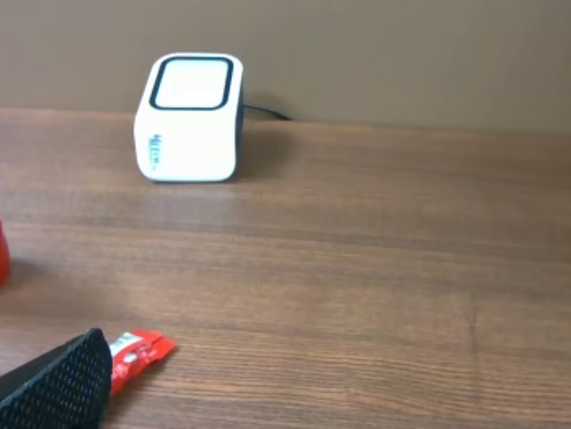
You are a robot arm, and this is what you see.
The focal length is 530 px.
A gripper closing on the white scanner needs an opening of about 95 millimetres.
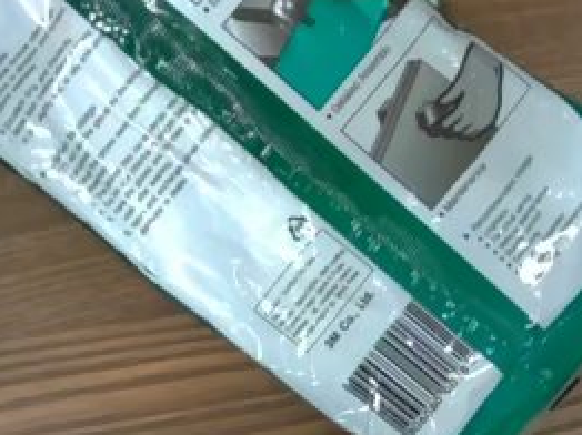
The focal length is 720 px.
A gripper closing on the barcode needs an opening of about 36 millimetres.
